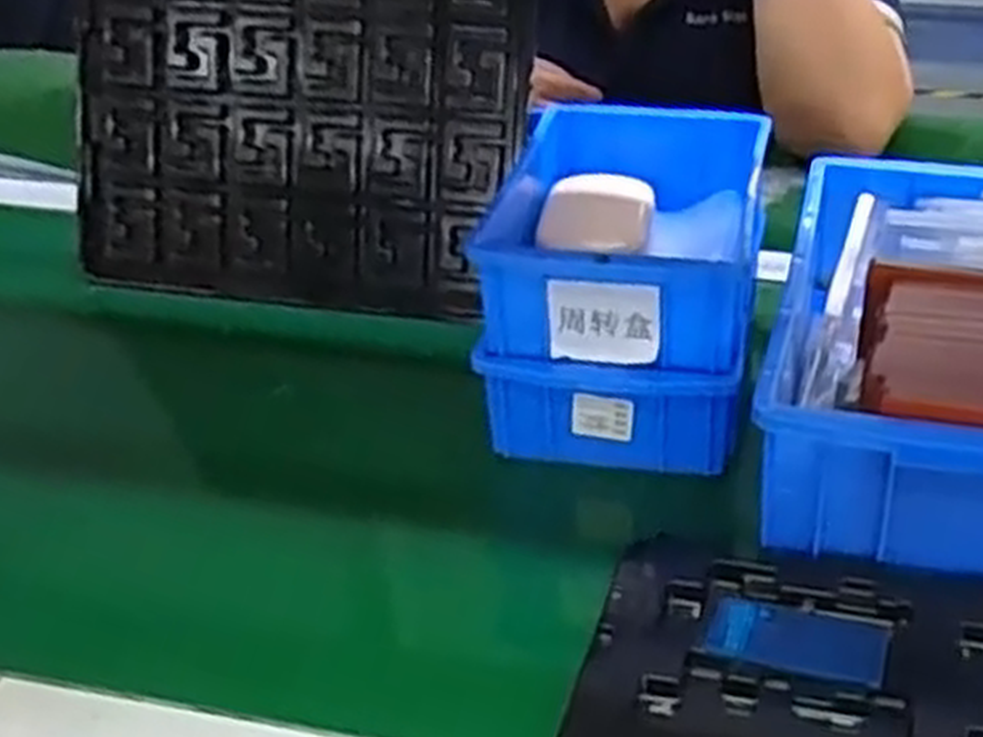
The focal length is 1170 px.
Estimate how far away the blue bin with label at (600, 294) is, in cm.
63.1
